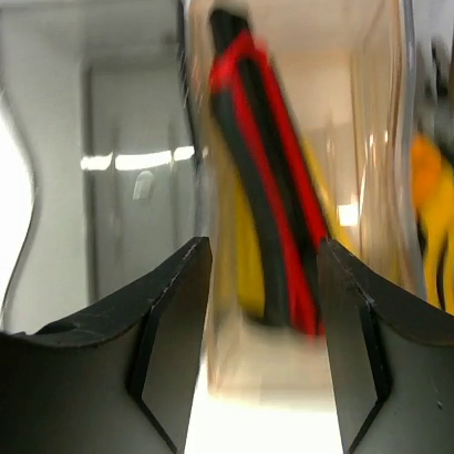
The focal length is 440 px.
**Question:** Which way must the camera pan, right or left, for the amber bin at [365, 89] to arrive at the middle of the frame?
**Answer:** right

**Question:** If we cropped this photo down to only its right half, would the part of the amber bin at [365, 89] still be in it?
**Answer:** yes

